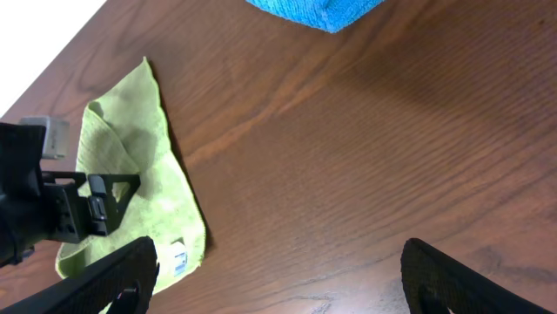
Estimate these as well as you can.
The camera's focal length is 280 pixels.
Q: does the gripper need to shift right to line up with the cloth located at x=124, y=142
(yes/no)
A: no
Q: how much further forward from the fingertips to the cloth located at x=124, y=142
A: 29.2 centimetres
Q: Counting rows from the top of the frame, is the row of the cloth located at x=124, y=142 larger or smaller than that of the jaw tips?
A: smaller
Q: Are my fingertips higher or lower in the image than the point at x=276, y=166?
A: lower
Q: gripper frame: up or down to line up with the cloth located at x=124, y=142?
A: down
